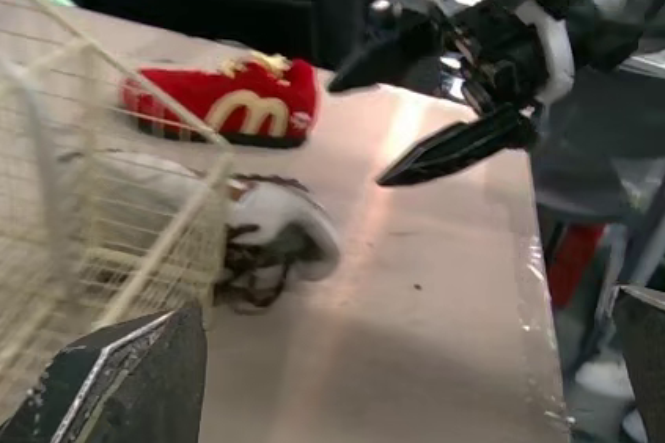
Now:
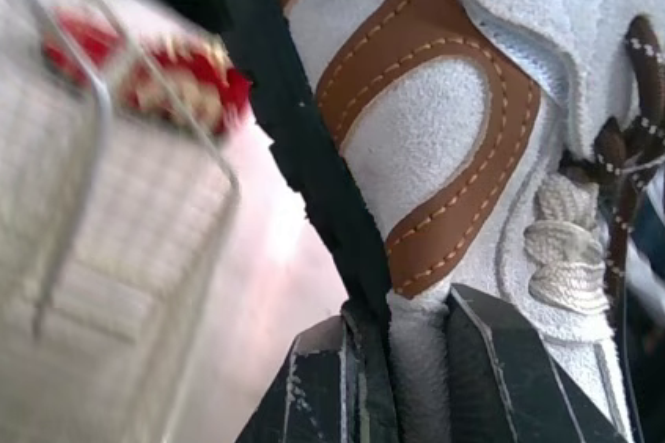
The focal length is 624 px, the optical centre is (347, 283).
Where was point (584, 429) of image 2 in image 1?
on the gripper
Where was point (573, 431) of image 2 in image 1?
on the gripper
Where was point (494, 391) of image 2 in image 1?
on the gripper
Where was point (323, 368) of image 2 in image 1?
on the gripper
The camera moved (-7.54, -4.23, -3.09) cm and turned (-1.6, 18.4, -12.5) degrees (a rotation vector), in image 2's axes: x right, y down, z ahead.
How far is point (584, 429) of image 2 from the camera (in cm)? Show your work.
Same point in image 1: it moves with the camera, so can't triangulate
Estimated depth ≈ 6.5 cm
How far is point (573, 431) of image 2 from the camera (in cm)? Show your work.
Same point in image 1: it moves with the camera, so can't triangulate
Estimated depth ≈ 6.4 cm
